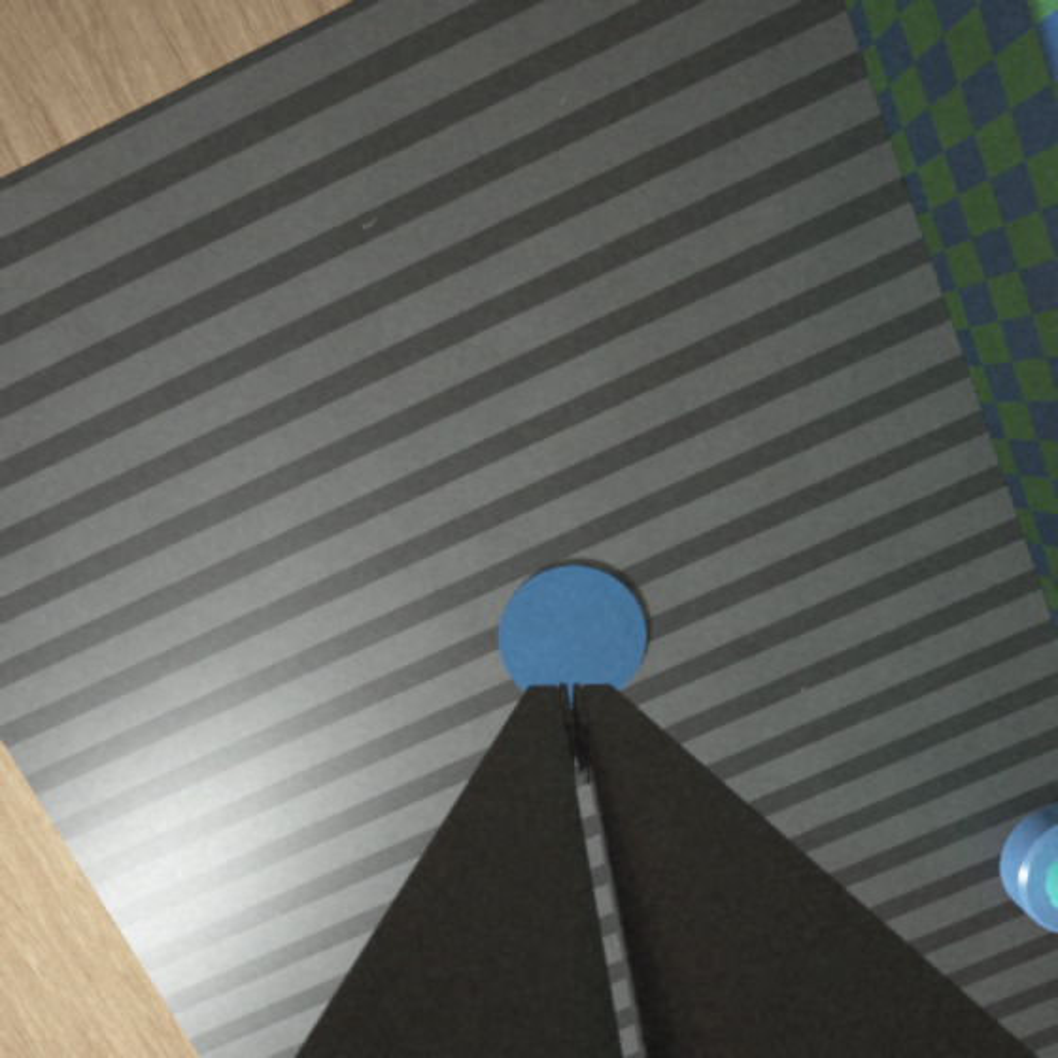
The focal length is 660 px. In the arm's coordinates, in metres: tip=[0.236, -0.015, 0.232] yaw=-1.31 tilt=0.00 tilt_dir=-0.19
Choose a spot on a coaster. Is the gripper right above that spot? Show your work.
Coaster: pixel (571, 630)
Where the gripper would land: (535, 520)
Error right in the image ≈ 0.022 m
Error up in the image ≈ -0.071 m
Image right, in the arm's axes = (cos(yaw), sin(yaw)) = (cos(-1.31), sin(-1.31)) = (0.258, -0.966)
Image up, in the arm's axes = (-sin(yaw), cos(yaw)) = (0.966, 0.258)
Move = error right × image right + error up × image up = 0.022 × (0.258, -0.966) + (-0.071) × (0.966, 0.258) = (-0.063, -0.040) m
Target = tip + move = (0.236, -0.015) + (-0.063, -0.040) = (0.173, -0.055) m
Length of the move = √((-0.063)² + (-0.040)²) = 0.075 m
Lined up (within 0.02 m)? 0.075 ≥ 0.02, so no
